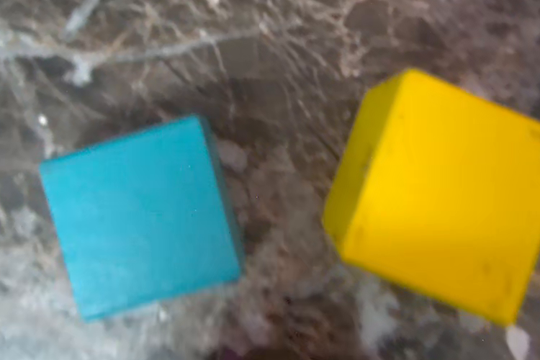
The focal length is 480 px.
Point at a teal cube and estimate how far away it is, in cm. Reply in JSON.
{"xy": [142, 219], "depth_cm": 8.7}
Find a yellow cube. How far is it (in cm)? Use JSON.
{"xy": [449, 197], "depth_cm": 7.4}
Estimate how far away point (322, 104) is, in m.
0.10
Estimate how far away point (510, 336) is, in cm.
10.2
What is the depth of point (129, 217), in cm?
8.7
